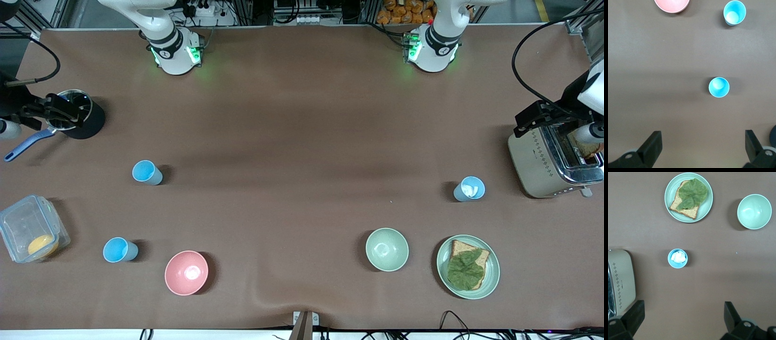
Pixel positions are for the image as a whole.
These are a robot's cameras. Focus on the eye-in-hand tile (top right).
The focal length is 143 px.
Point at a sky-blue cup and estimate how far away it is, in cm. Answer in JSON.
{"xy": [718, 86], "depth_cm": 59.8}
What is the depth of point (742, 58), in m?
0.584
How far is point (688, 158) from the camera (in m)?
0.680
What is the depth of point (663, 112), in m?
0.636
